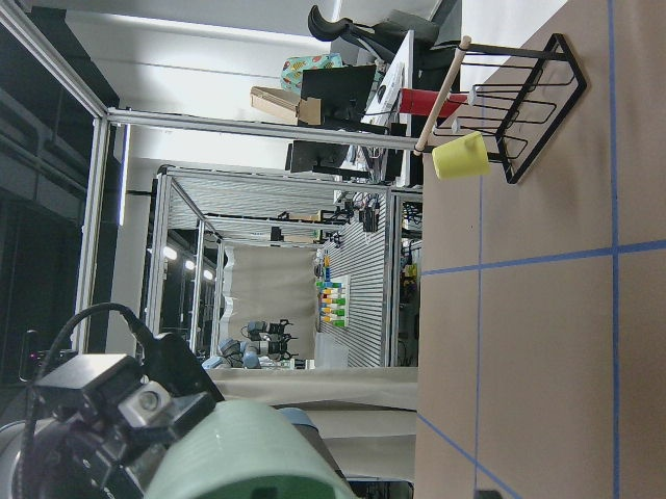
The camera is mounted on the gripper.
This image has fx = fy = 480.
- camera to the spot at pixel (374,191) distance pls
- Approx. 6.9 feet.
- How far off is the spot at pixel (374,191) from the spot at pixel (476,455)?
- Approx. 4.3 feet.
- In this picture, how far from the camera is the spot at pixel (446,103)?
- Approx. 4.2 feet.
